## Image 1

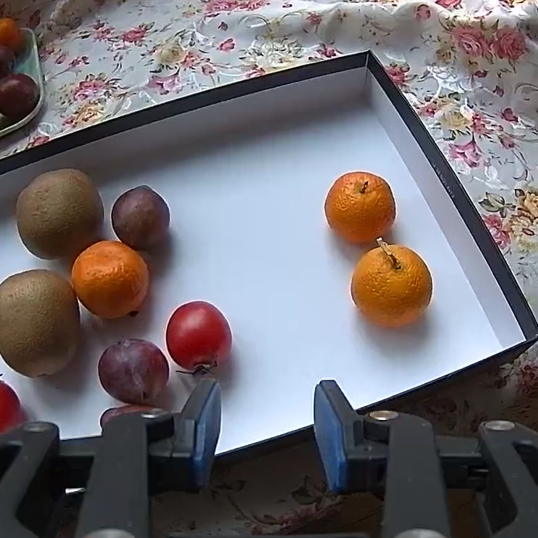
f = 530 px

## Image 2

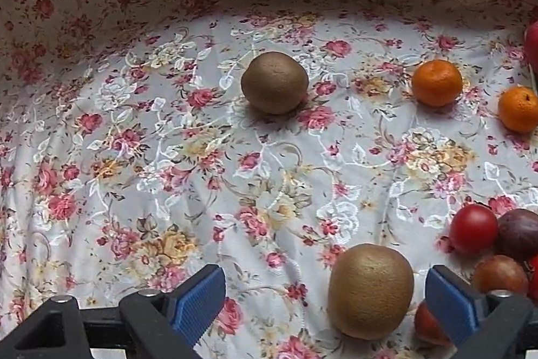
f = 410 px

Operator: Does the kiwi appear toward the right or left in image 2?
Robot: right
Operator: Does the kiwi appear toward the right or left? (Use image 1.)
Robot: left
